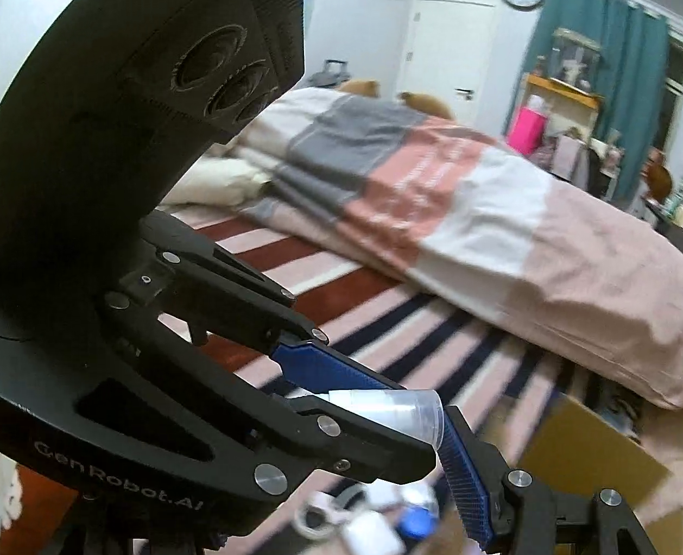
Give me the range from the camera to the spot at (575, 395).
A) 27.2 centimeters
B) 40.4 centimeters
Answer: B
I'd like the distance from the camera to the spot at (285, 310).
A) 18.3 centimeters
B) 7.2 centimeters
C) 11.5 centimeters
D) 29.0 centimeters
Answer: C
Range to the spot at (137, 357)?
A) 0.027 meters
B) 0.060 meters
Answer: B
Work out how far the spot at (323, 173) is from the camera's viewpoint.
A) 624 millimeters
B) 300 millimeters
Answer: A
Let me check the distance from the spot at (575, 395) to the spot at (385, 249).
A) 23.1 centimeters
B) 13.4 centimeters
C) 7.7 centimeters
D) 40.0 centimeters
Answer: D
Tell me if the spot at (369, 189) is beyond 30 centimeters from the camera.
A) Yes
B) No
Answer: A
